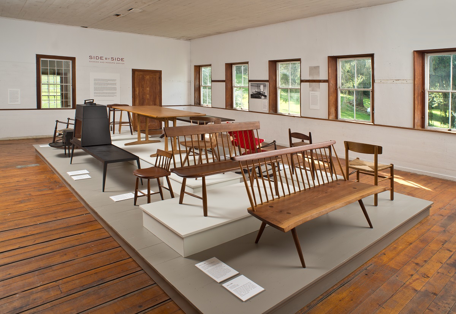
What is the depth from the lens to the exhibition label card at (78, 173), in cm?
599.6
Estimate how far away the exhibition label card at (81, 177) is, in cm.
569.9
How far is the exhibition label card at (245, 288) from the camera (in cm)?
254.1
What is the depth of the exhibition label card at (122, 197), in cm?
471.1
